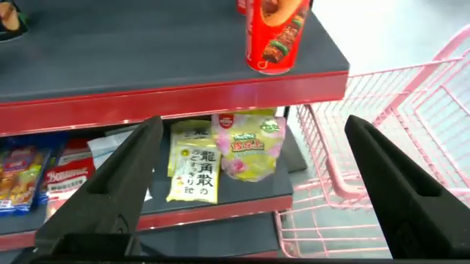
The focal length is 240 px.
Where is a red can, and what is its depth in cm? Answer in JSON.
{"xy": [276, 17], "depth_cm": 24.1}
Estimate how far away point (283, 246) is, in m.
0.925
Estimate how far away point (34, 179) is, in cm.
65.4
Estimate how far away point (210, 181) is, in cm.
65.0
